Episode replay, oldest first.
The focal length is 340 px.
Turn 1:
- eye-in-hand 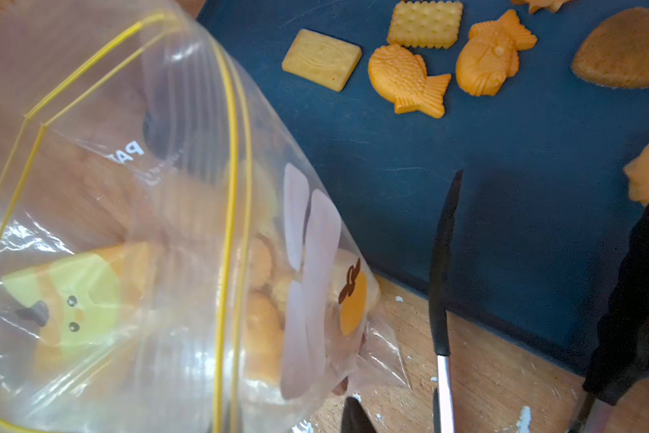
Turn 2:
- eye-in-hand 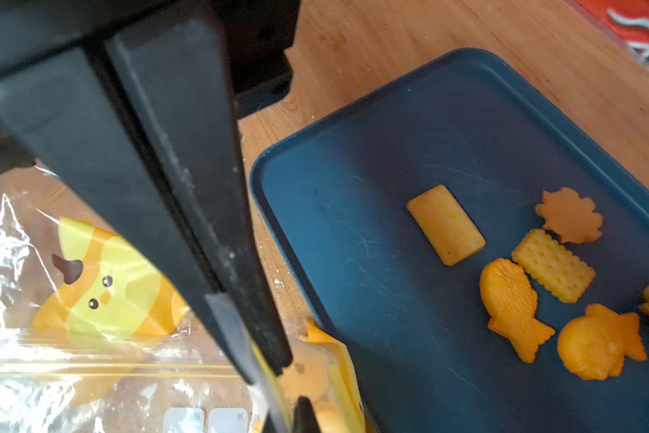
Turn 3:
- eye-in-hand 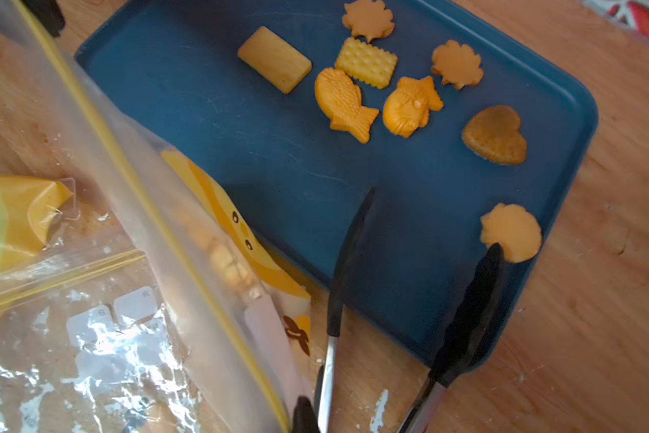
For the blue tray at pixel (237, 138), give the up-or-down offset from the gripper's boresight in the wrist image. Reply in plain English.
Jog 0.023 meters up.
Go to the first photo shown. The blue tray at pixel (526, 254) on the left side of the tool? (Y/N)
N
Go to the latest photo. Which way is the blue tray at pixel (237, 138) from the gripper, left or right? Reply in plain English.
left
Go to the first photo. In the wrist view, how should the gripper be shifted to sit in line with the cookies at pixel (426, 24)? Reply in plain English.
Move 0.096 meters right and 0.098 meters up to align with the cookies at pixel (426, 24).
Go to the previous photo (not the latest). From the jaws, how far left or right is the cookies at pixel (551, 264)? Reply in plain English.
I'd say 0.188 meters right.
